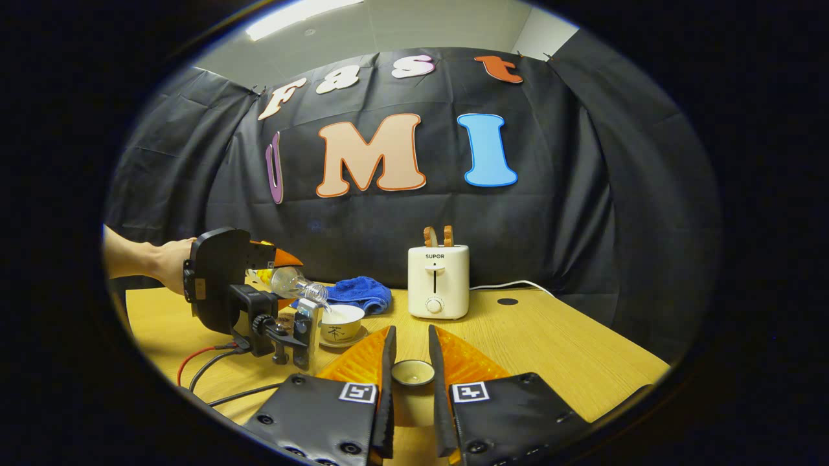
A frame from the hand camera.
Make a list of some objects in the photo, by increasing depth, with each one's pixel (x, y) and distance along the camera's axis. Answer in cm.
small ceramic cup: [408, 373]; 9.9 cm
small ceramic cup: [340, 324]; 25.7 cm
white toaster: [438, 285]; 39.2 cm
blue towel: [366, 293]; 46.0 cm
colorful letter cutout: [489, 168]; 56.7 cm
colorful letter cutout: [393, 142]; 60.8 cm
colorful letter cutout: [272, 160]; 66.7 cm

